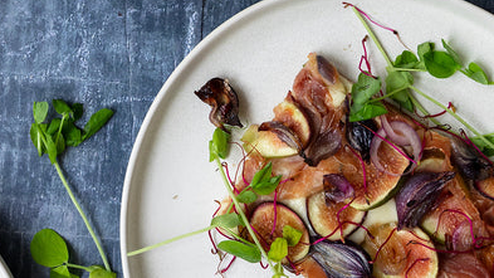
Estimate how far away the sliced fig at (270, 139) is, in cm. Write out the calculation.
Opposite edges: (241, 141), (298, 142)
True span ≈ 3.3 cm
Span in the image = √((298 - 241)² + (142 - 141)²) = 57 px
Focal length ≈ 1240 px
Distance = focal length × true span / span in the image = 1240 × 3.3 / 57 = 71.8 cm
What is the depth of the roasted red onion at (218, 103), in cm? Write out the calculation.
Opposite edges: (212, 77), (240, 127)
True span ≈ 3.3 cm
Span in the image = √((240 - 212)² + (127 - 77)²) = 57 px
Distance = focal length × true span / span in the image = 1240 × 3.3 / 57 = 71.8 cm
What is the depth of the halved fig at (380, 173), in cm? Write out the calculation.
Opposite edges: (394, 144), (357, 209)
True span ≈ 4.3 cm
Span in the image = √((394 - 357)² + (209 - 144)²) = 75 px
Distance = focal length × true span / span in the image = 1240 × 4.3 / 75 = 71.1 cm
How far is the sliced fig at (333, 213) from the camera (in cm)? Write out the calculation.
Opposite edges: (306, 201), (360, 226)
True span ≈ 3.4 cm
Span in the image = √((360 - 306)² + (226 - 201)²) = 60 px
Distance = focal length × true span / span in the image = 1240 × 3.4 / 60 = 70.3 cm
